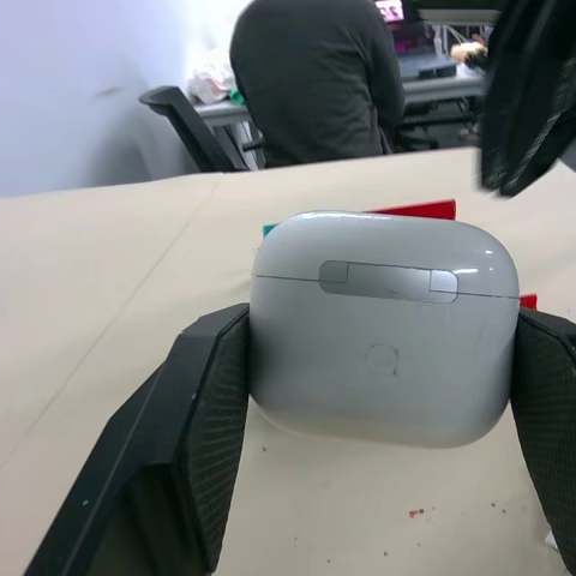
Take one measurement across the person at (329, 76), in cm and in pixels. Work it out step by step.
Actual size ≈ 35.3 cm
Opposite edges: (238, 86), (399, 69)
Size in the image = √((399 − 238)² + (86 − 69)²) = 162 px
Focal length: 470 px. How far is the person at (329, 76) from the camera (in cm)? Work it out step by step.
Distance = focal length × actual size / size in the image = 470 × 35.3 / 162 = 102.4 cm
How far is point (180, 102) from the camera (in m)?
1.019
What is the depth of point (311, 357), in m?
0.088
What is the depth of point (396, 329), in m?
0.086
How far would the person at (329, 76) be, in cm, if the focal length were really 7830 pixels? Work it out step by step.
Distance = focal length × actual size / size in the image = 7830 × 35.3 / 162 = 1706.2 cm
